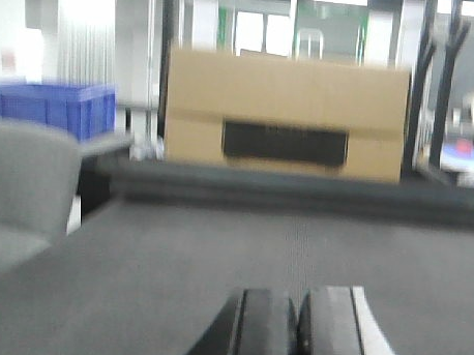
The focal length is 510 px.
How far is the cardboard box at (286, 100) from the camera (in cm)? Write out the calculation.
Real span ≈ 21.0 cm
Edges: (280, 171), (291, 60)
Apparent span = sqrt((291 - 280)^2 + (171 - 60)^2) = 112 px
Distance = focal length * real span / apparent span = 510 * 21.0 / 112 = 95.6 cm
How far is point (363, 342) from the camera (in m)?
0.09
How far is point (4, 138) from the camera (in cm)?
117.6
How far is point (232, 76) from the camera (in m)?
0.95
